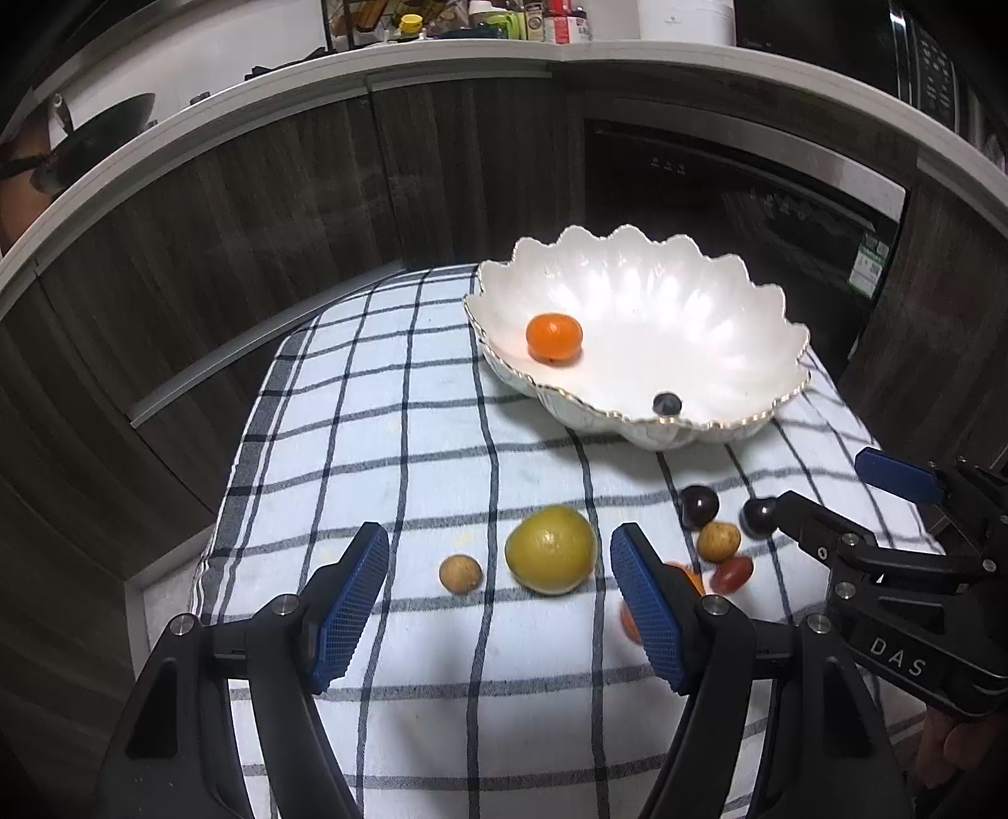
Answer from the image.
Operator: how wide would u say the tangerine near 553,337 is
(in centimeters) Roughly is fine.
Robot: Roughly 5 centimeters
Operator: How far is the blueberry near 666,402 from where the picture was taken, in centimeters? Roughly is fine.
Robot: Roughly 26 centimeters
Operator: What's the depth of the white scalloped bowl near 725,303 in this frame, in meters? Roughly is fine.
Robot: Roughly 0.32 meters
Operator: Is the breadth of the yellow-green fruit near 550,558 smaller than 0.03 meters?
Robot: No
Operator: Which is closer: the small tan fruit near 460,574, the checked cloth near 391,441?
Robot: The small tan fruit
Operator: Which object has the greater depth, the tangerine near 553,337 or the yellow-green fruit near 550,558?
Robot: The tangerine
